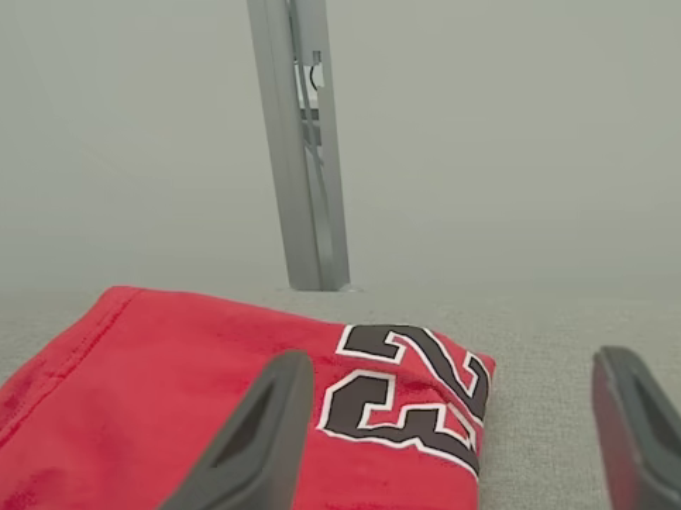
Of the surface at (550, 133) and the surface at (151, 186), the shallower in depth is the surface at (550, 133).
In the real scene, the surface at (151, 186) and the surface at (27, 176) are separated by 149 millimetres, point to point.
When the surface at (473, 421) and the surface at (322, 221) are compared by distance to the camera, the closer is the surface at (473, 421).
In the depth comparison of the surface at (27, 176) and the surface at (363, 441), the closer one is the surface at (363, 441).
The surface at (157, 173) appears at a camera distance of 812 millimetres.
